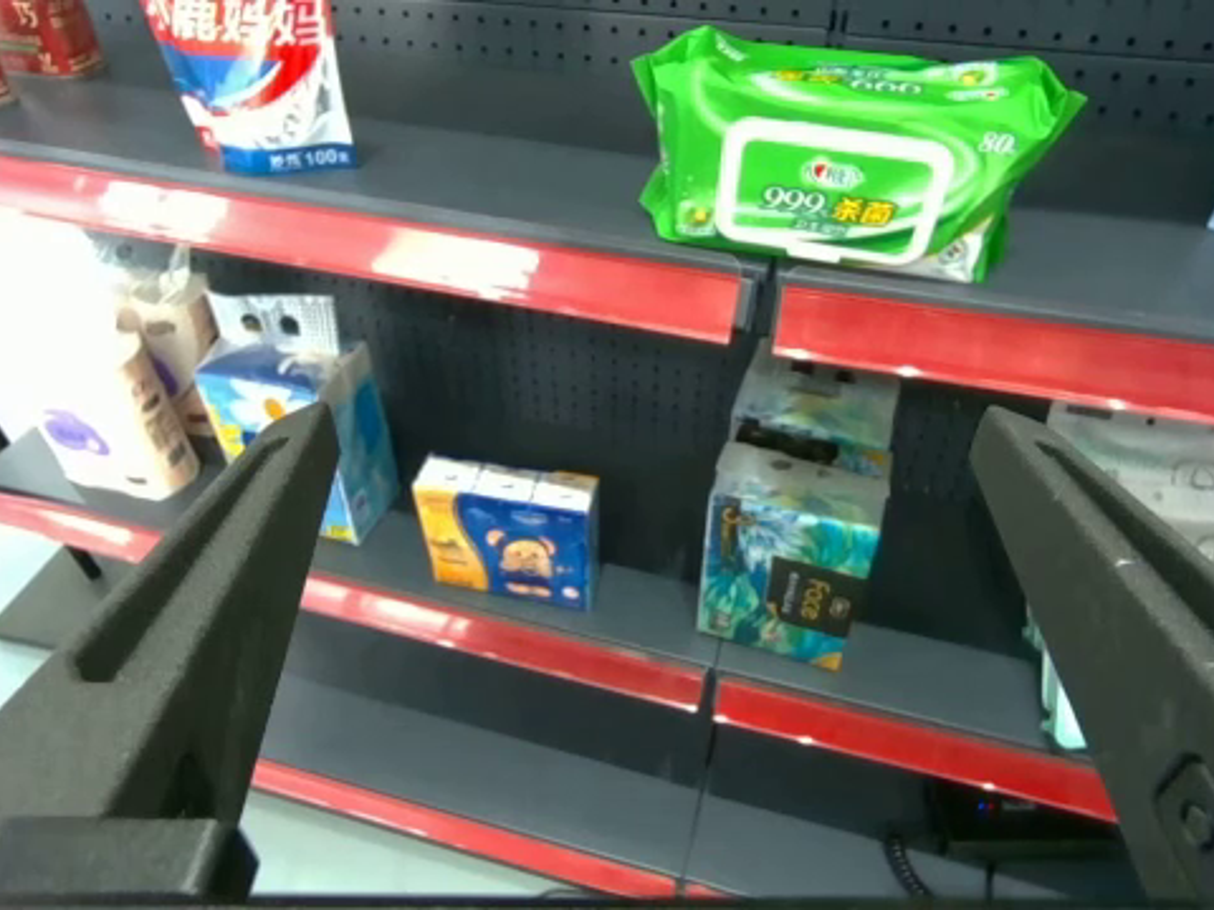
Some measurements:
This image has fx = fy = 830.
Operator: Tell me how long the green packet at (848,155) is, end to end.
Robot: Maybe 7.4 inches.
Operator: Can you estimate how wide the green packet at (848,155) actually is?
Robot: I'd put it at 4.3 inches.
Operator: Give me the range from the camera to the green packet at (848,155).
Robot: Close to 16.6 inches.
